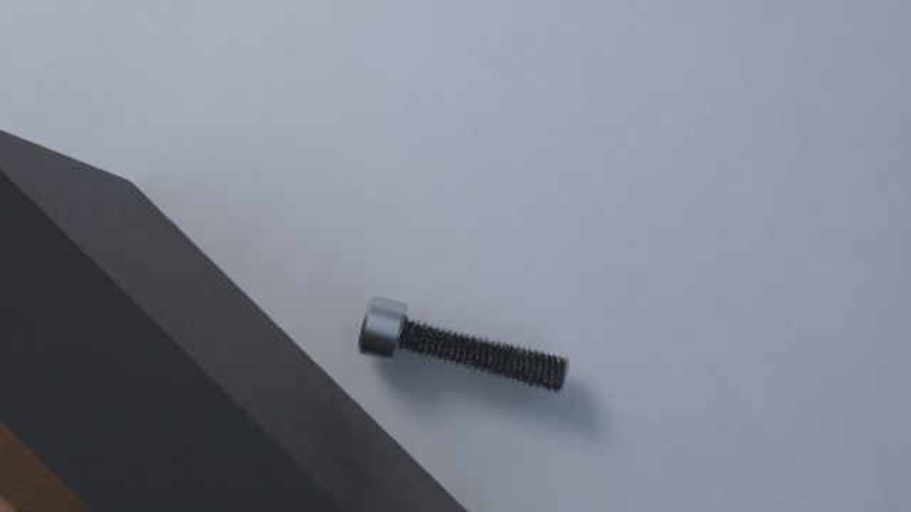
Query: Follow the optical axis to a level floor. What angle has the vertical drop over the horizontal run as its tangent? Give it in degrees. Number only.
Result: 87
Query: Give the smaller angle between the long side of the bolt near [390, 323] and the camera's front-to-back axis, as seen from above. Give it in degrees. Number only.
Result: 79
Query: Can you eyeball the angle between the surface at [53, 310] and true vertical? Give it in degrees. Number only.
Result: 90
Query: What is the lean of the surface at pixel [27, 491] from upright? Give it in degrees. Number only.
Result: 0
